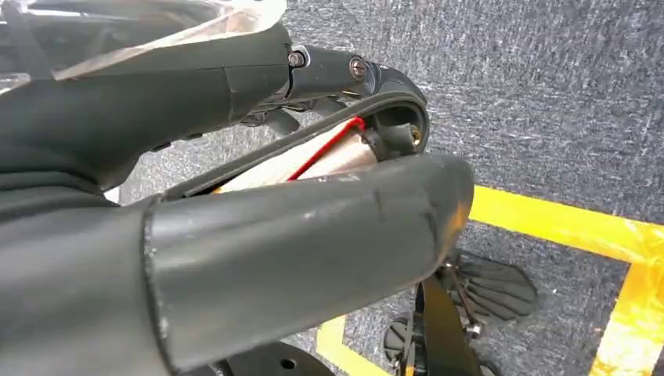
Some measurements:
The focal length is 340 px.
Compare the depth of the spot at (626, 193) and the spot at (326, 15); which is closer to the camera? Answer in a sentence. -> When the spot at (626, 193) and the spot at (326, 15) are compared by distance to the camera, the closer is the spot at (626, 193).
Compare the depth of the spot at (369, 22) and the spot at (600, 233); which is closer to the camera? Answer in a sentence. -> Measured from the camera, the closer of the spot at (369, 22) and the spot at (600, 233) is the spot at (600, 233).
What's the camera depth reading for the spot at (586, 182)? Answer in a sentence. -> From the viewpoint of this photo, the spot at (586, 182) is 47.7 centimetres away.
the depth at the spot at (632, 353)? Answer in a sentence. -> The spot at (632, 353) lies at roughly 45.7 centimetres from the camera.
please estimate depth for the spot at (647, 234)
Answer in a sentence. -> In camera coordinates, the spot at (647, 234) has a depth of 44.2 centimetres.
